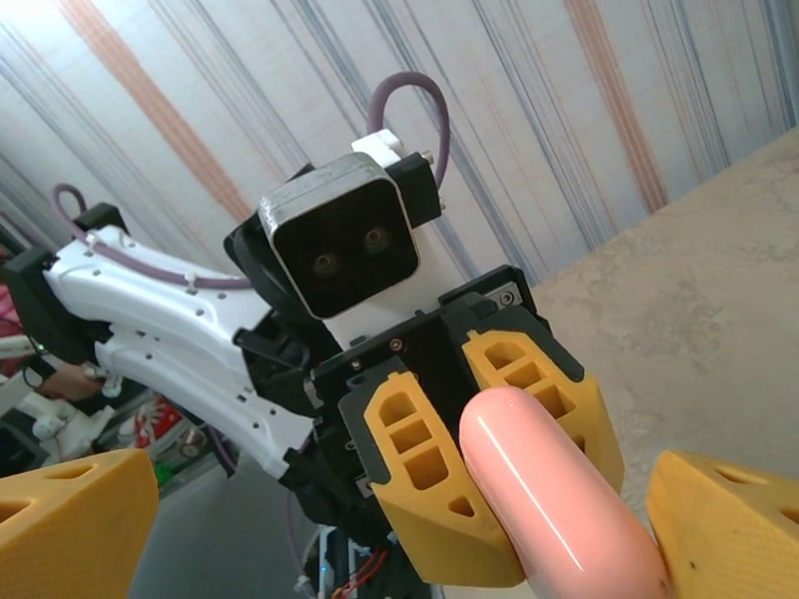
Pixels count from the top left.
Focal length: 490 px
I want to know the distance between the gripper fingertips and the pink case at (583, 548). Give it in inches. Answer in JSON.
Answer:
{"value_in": 1.4}
